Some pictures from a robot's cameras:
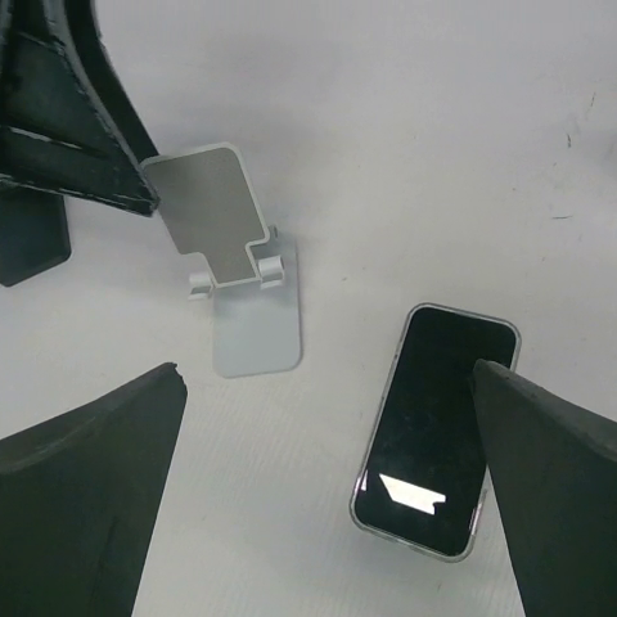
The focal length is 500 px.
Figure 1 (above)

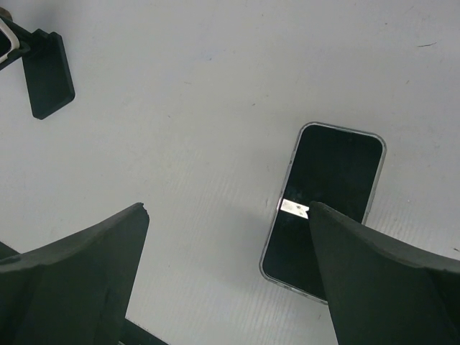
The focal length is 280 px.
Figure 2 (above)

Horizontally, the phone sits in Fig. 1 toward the right.
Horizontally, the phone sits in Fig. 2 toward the right.
